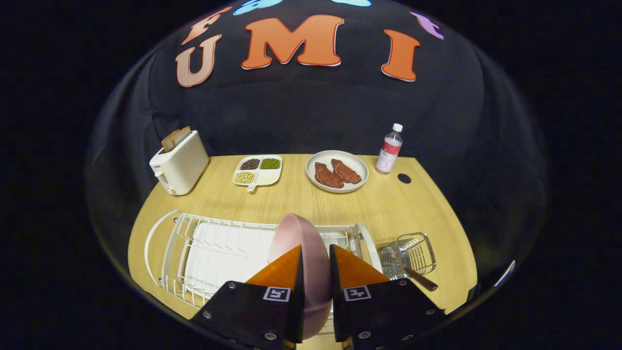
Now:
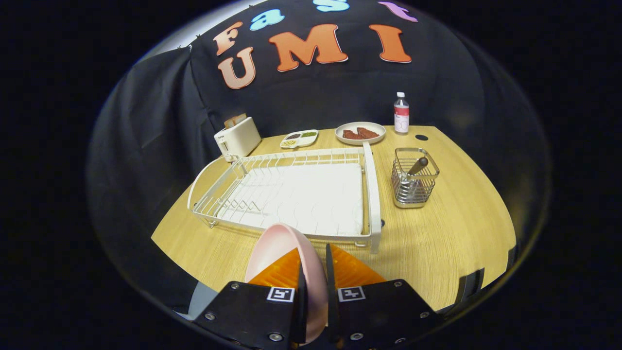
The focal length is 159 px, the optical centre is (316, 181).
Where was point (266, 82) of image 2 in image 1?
[224, 82]
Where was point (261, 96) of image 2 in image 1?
[216, 99]
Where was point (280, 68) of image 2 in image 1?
[245, 64]
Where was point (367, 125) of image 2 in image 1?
[345, 157]
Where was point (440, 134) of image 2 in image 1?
[423, 174]
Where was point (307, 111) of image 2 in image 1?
[269, 125]
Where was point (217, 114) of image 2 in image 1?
[162, 117]
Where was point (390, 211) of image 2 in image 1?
hidden
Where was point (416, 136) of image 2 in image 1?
[398, 176]
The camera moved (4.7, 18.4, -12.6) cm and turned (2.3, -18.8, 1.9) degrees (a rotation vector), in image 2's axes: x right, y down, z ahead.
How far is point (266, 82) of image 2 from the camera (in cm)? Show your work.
Match in image 1: (224, 82)
Lens distortion: too large to triangulate
Depth ≈ 65.7 cm
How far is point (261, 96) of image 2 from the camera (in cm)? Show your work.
Match in image 1: (216, 99)
Lens distortion: too large to triangulate
Depth ≈ 72.3 cm
